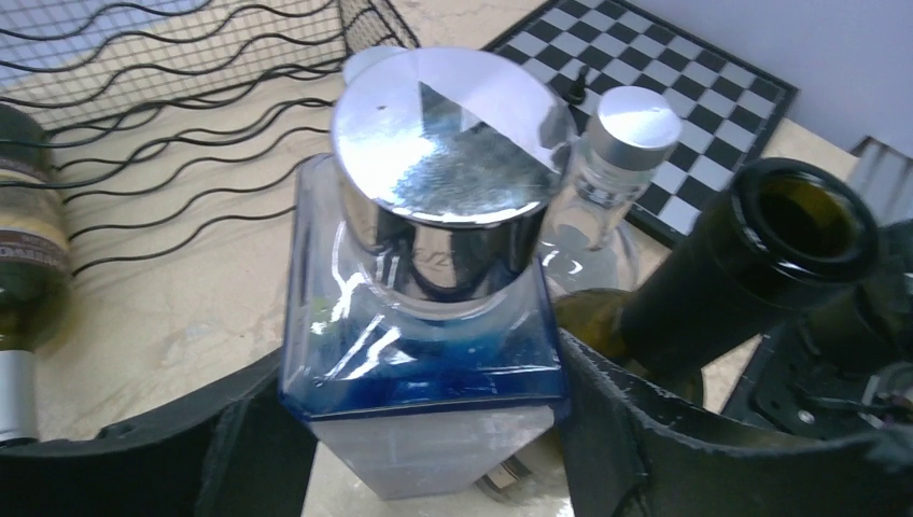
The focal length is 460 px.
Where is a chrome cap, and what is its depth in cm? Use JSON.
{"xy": [451, 134], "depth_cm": 6.8}
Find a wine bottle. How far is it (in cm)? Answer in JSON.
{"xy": [777, 248], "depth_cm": 8.1}
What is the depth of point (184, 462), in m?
0.070
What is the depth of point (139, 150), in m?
0.432
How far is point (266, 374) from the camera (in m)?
0.104
